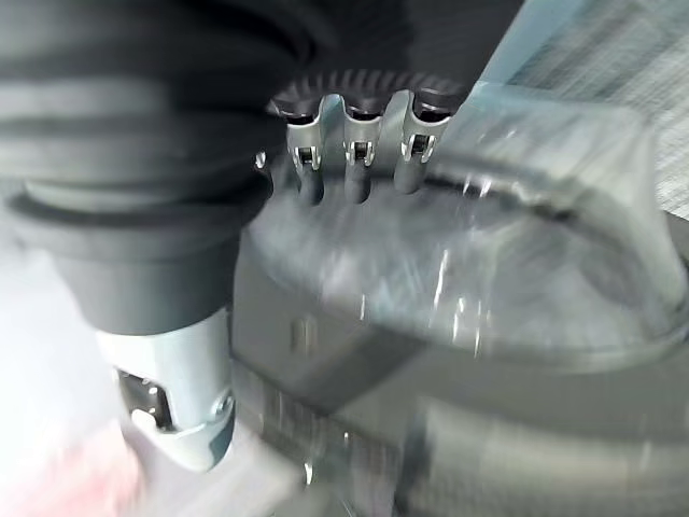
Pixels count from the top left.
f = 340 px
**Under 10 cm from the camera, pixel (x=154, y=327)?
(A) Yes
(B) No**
(A) Yes

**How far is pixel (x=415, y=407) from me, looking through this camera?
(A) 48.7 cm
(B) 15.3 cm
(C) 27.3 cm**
(B) 15.3 cm

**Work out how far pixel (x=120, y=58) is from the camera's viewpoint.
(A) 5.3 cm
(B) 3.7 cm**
(B) 3.7 cm

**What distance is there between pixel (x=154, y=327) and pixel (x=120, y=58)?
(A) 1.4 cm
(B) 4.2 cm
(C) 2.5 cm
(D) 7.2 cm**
(B) 4.2 cm

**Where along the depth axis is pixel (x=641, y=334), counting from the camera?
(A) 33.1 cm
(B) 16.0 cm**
(B) 16.0 cm

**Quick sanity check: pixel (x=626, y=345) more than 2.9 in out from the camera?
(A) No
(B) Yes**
(B) Yes

